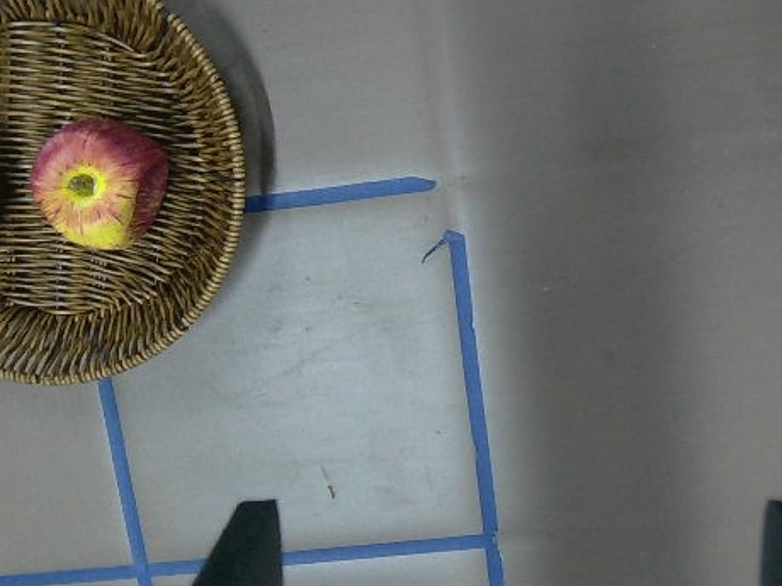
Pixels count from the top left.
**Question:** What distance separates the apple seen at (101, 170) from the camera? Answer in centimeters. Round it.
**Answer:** 42 centimeters.

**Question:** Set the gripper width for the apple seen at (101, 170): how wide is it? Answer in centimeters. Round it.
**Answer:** 7 centimeters.

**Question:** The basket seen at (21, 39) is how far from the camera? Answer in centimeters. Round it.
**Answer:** 47 centimeters.

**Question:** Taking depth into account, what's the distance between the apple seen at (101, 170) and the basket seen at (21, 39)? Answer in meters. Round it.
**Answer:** 0.12 meters.

